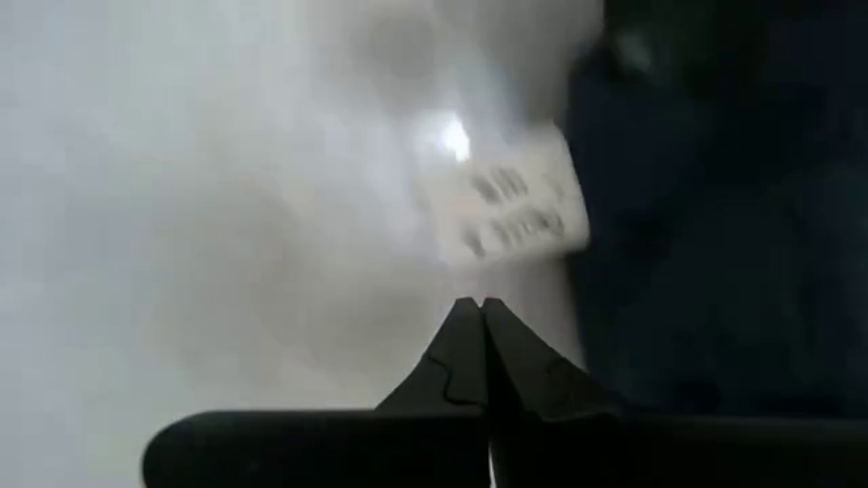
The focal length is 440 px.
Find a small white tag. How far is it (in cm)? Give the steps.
Location: (507, 202)
Edges: (434, 221), (578, 183)
Size in the image = sqrt((578 - 434)^2 + (221 - 183)^2) = 149 px
Physical size: about 5.3 cm
Distance = focal length * physical size / size in the image = 440 * 5.3 / 149 = 15.7 cm
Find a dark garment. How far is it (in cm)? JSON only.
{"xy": [719, 271], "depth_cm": 14.5}
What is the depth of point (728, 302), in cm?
14.6
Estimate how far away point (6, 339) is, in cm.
12.2
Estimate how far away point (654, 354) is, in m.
0.155
